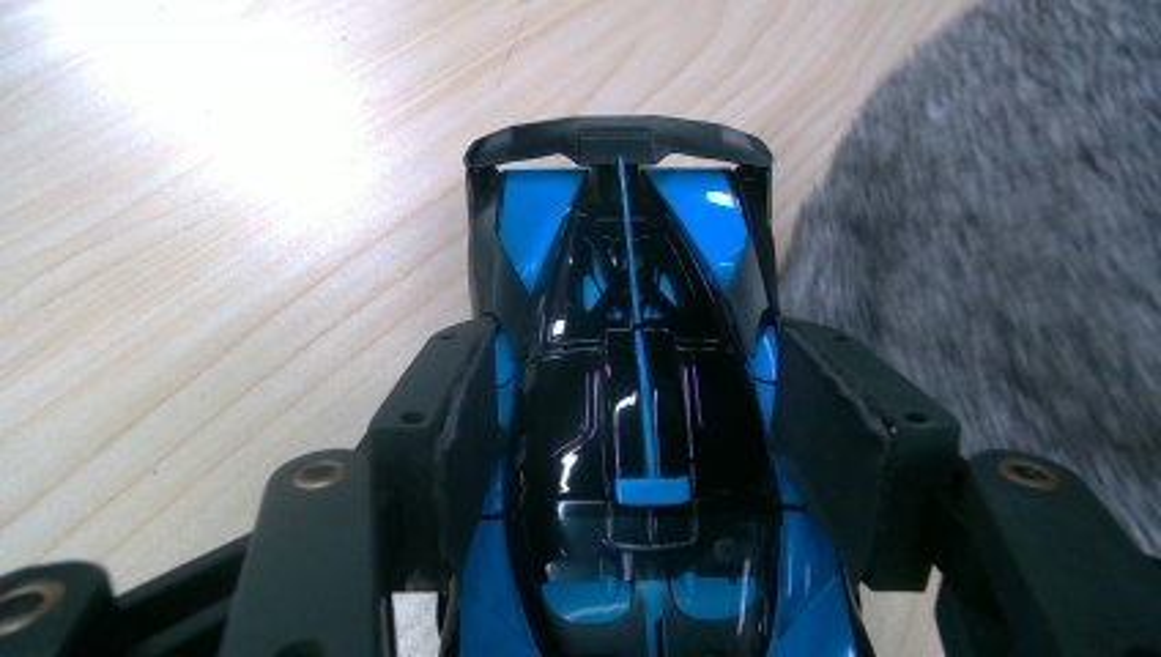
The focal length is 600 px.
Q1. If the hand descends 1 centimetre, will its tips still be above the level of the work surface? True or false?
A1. true

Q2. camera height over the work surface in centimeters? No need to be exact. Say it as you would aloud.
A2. twelve centimetres

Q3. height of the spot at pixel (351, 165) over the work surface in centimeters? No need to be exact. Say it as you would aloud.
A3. zero centimetres

